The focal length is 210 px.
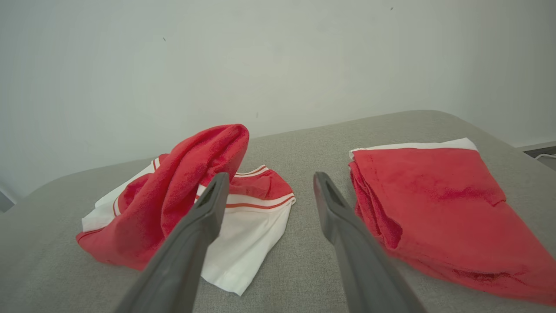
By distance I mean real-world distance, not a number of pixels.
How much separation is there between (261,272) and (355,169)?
5.65 inches

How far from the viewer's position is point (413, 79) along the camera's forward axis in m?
0.578

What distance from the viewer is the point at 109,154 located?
2.289 ft

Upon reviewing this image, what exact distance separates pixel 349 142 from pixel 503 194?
0.208m

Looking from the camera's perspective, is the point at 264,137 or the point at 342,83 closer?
the point at 264,137

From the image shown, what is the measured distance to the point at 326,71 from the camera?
0.567 m

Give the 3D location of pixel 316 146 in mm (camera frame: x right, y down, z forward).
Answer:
(69, -17, 387)

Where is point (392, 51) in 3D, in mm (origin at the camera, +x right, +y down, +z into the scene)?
(295, -267, 543)

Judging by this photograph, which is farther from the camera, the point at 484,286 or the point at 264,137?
the point at 264,137

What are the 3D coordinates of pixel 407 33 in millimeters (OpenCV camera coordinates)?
(323, -304, 522)

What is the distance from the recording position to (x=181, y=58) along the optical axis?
1.799 ft

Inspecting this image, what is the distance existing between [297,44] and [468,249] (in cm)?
52.2

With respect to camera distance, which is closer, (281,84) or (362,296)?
(362,296)

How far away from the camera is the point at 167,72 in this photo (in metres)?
0.567

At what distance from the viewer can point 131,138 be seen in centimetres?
66.6

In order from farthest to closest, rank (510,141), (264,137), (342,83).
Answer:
(510,141), (342,83), (264,137)

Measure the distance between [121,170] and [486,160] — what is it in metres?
0.665

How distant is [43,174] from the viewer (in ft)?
2.419

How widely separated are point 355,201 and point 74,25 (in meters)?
0.755

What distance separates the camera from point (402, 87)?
1.933 ft

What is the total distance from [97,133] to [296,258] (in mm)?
756

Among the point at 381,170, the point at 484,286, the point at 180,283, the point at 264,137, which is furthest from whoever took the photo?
the point at 264,137

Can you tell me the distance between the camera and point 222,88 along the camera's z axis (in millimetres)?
589
